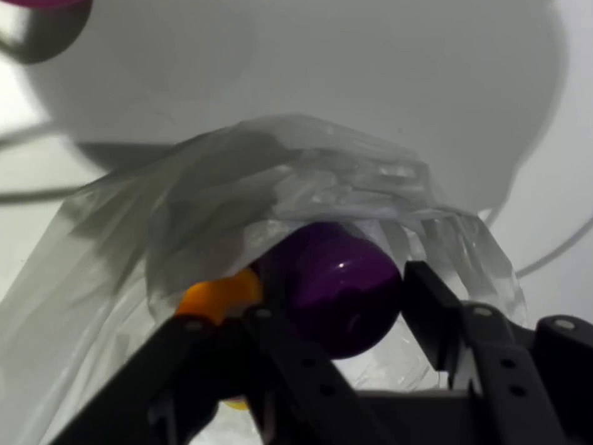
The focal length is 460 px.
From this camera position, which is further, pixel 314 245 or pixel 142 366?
pixel 314 245

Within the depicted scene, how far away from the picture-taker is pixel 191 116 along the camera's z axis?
183mm

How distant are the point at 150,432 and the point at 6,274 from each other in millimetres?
141

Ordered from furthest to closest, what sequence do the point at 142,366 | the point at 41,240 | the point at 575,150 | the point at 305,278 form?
the point at 575,150
the point at 41,240
the point at 305,278
the point at 142,366

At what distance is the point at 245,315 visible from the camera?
124mm

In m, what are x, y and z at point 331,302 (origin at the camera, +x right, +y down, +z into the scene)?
(0.012, 0.028, 0.159)

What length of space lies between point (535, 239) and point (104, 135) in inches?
9.23

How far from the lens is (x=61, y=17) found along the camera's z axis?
156 millimetres

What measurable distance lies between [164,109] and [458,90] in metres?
0.131

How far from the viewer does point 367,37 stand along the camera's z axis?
19.2 cm

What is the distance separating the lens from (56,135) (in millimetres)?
171

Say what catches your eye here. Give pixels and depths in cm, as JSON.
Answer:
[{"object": "purple pot", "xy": [344, 280], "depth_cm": 15.8}, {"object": "orange pot", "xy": [222, 295], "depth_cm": 13.9}]

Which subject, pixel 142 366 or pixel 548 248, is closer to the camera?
pixel 142 366

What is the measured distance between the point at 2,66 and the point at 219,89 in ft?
0.255

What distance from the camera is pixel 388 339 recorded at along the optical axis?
0.859 ft

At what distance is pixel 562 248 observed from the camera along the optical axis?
28.1 cm

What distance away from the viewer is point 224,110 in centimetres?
18.6

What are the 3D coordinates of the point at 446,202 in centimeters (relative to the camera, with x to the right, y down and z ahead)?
(7.4, -1.0, 23.4)
